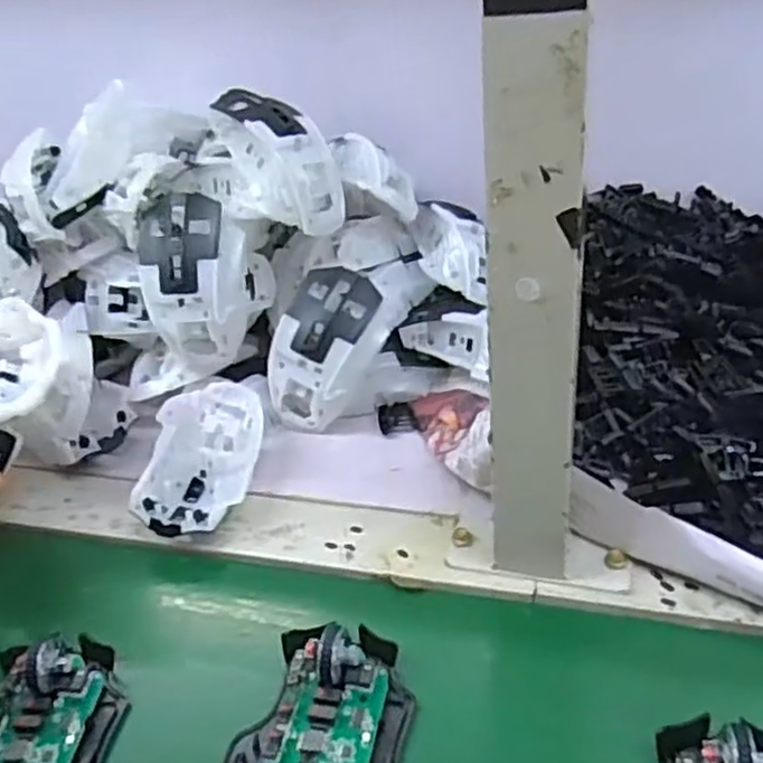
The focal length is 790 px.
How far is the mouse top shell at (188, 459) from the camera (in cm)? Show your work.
Edges: (226, 381), (175, 537)
Physical span ≈ 10.2 cm
Apparent span = √((226 − 175)² + (537 − 381)²) = 164 px
Distance from the camera = focal length × physical span ÷ apparent span = 790 × 10.2 ÷ 164 = 49.1 cm
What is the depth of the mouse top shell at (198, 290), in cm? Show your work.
Edges: (188, 192), (191, 366)
Physical span ≈ 11.3 cm
Apparent span = √((191 − 188)² + (366 − 192)²) = 174 px
Distance from the camera = focal length × physical span ÷ apparent span = 790 × 11.3 ÷ 174 = 51.3 cm
